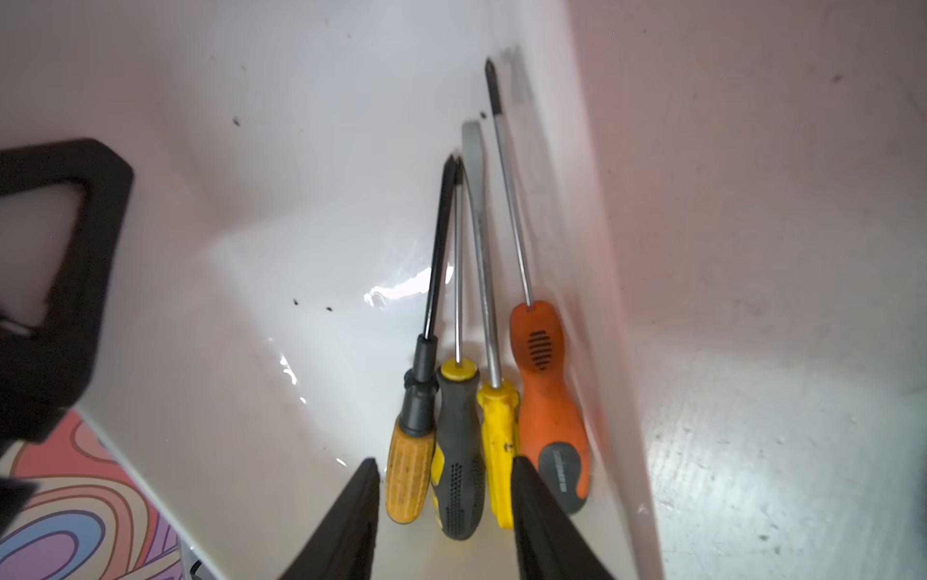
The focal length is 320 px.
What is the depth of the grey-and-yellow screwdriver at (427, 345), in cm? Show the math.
True span ~ 14.2 cm
Opposite edges: (399, 522), (453, 193)
Span in the image = sqrt((453 - 399)**2 + (522 - 193)**2) = 333 px
Depth = focal length * true span / span in the image = 320 * 14.2 / 333 = 13.6 cm
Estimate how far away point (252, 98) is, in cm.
12.2
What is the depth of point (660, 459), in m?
0.137
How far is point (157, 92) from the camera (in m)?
0.118
